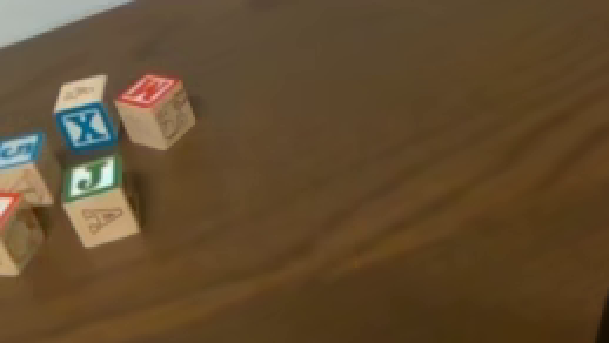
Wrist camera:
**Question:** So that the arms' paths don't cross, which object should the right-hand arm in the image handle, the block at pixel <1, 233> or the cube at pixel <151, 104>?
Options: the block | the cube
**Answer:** the cube

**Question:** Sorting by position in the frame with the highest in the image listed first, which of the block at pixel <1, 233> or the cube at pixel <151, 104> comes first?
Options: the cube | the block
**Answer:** the cube

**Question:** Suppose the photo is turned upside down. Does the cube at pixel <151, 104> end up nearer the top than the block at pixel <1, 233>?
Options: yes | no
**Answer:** no

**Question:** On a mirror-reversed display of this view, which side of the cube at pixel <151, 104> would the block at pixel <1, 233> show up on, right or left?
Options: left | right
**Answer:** right

